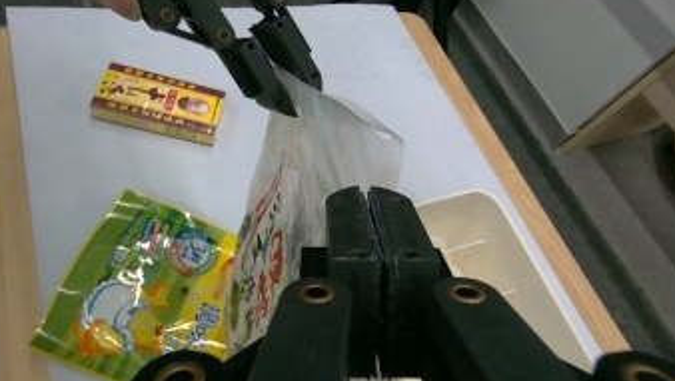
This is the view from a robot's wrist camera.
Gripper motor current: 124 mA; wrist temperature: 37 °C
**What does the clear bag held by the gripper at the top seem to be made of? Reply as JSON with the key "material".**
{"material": "plastic"}

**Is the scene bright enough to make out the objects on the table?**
Yes, it's well lit.

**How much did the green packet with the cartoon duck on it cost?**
Can't tell from the photo.

**What depth would a depth sensor at the camera report for point <536, 282>? Tell me briefly.**
It's about 37.5 cm away.

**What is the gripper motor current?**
124 mA

**is the bag at <304, 184> closer than 30 cm to the camera
(yes/no)**
yes

